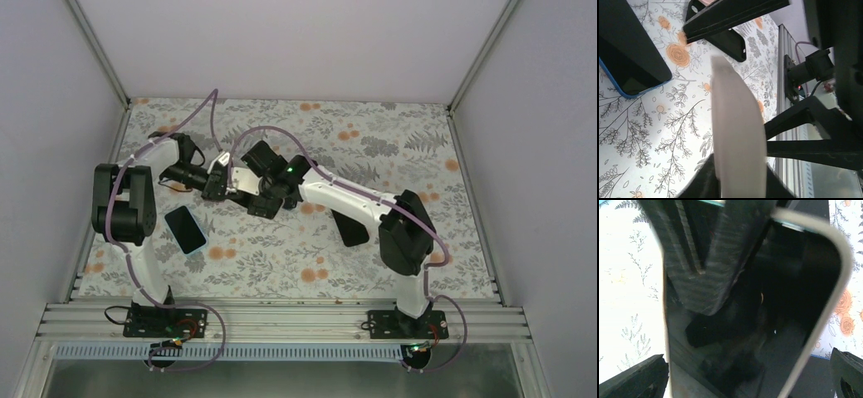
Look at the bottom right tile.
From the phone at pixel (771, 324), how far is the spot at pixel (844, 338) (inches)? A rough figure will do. Estimated: 10 inches.
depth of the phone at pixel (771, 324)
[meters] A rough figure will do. It's about 0.07 meters away.
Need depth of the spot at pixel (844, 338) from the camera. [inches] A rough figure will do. Roughly 10 inches.
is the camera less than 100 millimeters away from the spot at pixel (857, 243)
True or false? False.
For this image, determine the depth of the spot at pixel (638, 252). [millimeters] It's roughly 195 millimeters from the lens.
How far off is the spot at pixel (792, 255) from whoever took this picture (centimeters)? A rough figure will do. I'd estimate 6 centimeters.
